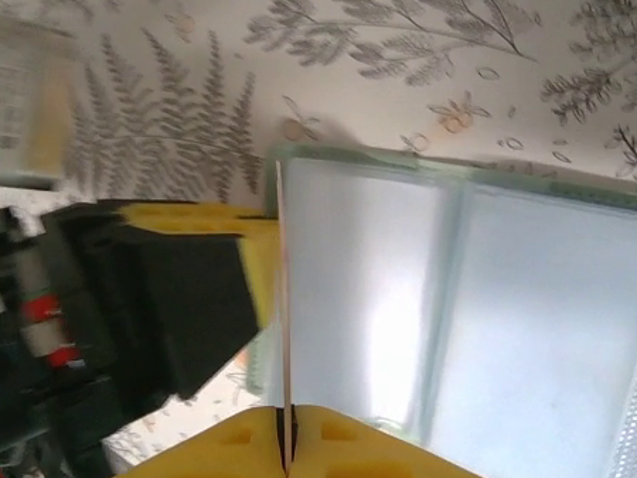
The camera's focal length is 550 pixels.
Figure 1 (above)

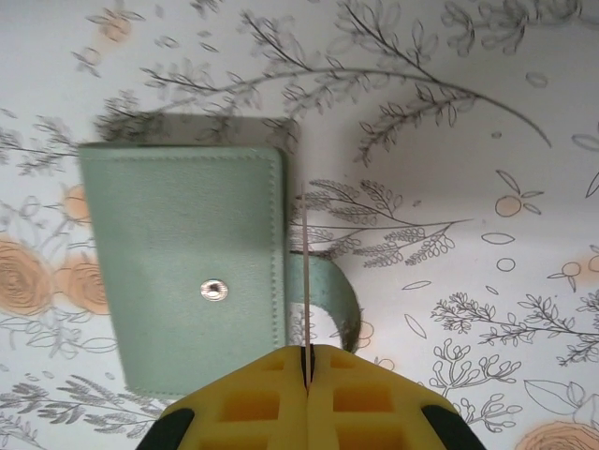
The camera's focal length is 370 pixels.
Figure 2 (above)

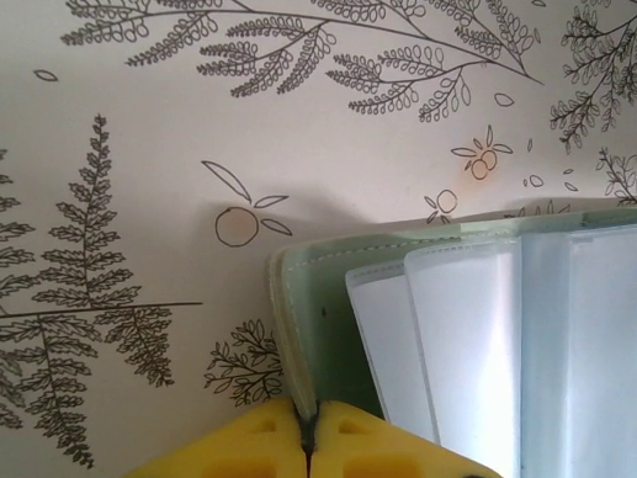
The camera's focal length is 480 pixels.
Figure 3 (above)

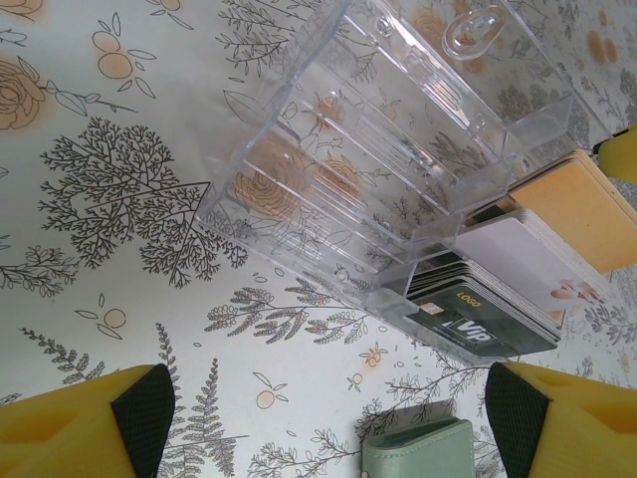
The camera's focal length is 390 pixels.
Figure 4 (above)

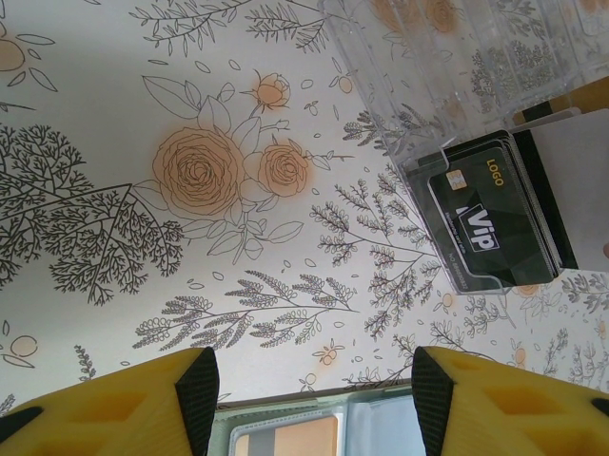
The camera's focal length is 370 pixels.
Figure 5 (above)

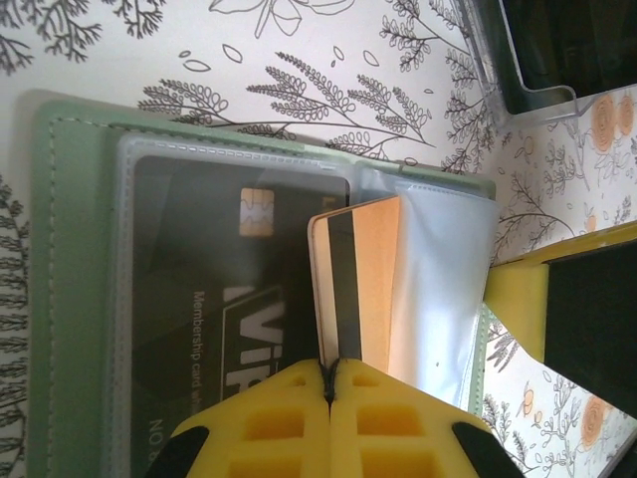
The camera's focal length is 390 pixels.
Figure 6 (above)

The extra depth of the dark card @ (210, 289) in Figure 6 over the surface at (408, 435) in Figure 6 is 26 millimeters.
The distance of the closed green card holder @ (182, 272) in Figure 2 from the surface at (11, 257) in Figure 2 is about 92 millimeters.
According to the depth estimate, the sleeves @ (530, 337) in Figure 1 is 182 millimeters from the camera.
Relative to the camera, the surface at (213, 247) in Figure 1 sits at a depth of 165 millimeters.
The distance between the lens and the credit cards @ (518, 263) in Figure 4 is 186 millimeters.
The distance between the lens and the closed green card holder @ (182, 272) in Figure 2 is 136 millimeters.
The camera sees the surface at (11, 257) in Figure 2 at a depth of 164 millimeters.
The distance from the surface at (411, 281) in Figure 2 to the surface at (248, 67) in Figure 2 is 99 millimeters.
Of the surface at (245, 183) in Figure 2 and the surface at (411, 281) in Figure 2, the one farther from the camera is the surface at (411, 281) in Figure 2.
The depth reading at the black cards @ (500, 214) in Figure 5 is 204 millimeters.
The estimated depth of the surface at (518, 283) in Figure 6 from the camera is 139 millimeters.
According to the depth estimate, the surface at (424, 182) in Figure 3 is 113 millimeters from the camera.
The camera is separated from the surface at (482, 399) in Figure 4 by 254 millimeters.
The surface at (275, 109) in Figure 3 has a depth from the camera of 95 millimeters.
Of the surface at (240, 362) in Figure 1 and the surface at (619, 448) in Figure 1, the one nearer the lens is the surface at (619, 448) in Figure 1.
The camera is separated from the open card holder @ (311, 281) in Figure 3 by 99 millimeters.
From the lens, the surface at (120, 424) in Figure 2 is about 190 millimeters away.
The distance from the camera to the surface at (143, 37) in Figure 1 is 252 millimeters.
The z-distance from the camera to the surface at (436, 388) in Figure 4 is 233 millimeters.
